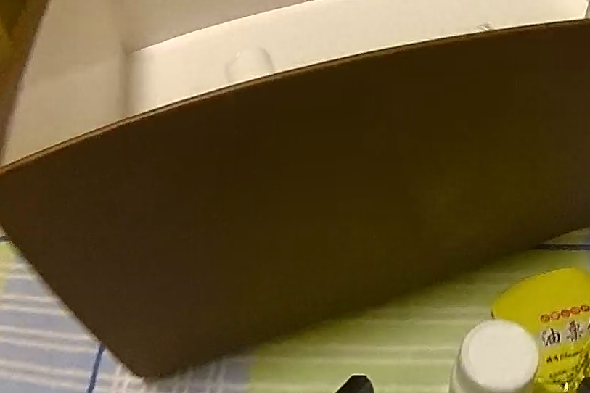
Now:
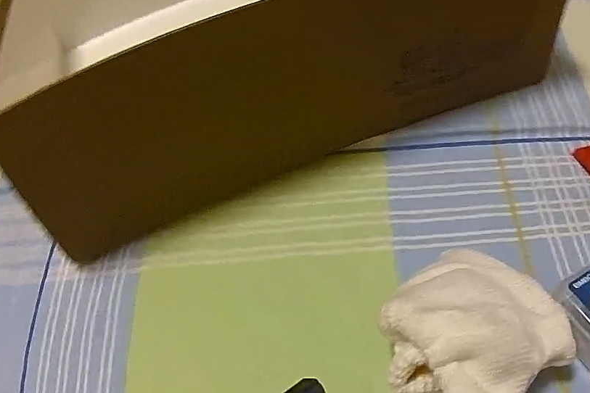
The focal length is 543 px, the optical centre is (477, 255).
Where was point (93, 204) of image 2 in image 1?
[178, 310]
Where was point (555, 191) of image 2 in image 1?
out of view
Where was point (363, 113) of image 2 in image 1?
[579, 202]
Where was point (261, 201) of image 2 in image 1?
[428, 312]
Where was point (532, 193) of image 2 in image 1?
out of view
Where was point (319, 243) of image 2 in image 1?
hidden
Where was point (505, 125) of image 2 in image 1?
out of view
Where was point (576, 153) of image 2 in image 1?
out of view
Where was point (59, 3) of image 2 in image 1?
out of view
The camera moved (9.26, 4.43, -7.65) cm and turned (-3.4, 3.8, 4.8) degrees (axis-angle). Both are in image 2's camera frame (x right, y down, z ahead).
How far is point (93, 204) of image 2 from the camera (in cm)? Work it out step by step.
Match in image 1: (178, 310)
Lens distortion: too large to triangulate
Depth by eye ≈ 23.2 cm
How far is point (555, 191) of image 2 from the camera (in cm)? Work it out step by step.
Match in image 1: out of view, so can't triangulate
Depth by eye ≈ 32.6 cm
